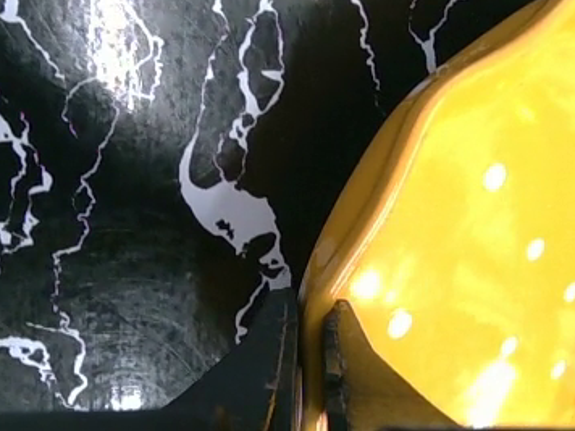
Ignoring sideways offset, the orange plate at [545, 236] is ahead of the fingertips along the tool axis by 43 mm.
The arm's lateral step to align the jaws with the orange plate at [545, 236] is 70 mm to the right.
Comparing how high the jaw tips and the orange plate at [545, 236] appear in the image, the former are lower.
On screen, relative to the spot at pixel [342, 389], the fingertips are higher.
